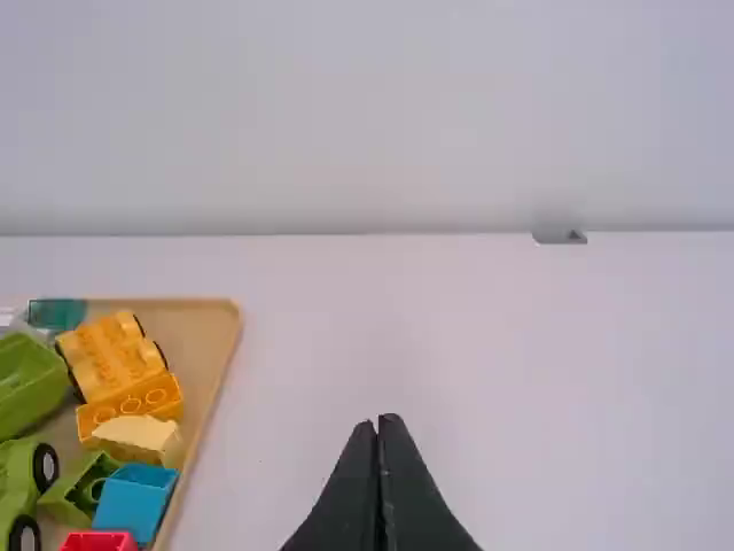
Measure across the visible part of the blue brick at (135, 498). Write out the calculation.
Physical span ≈ 3.5 cm
Edges: (104, 486), (165, 511)
Span in pixels = √((165 − 104)² + (511 − 486)²) = 66 px
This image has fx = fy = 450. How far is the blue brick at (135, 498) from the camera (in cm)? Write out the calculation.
Depth = focal length × physical span / span in pixels = 450 × 3.5 / 66 = 23.9 cm
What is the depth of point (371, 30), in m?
0.471
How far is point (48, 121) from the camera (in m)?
0.510
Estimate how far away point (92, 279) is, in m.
0.476
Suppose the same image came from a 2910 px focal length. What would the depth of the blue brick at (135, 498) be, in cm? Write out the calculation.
Depth = focal length × physical span / span in pixels = 2910 × 3.5 / 66 = 154.3 cm
